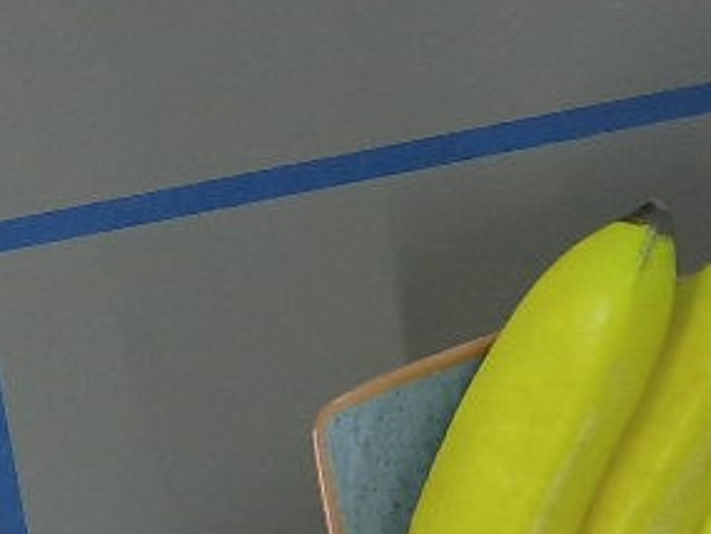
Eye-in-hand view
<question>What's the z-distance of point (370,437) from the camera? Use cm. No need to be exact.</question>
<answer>33 centimetres</answer>
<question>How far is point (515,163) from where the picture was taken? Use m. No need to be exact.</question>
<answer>0.40 metres</answer>
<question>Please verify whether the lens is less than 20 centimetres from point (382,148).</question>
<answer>no</answer>
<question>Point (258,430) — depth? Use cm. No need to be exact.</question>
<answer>39 centimetres</answer>
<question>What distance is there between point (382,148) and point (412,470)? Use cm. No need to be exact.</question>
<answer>11 centimetres</answer>
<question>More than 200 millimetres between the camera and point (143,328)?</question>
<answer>yes</answer>
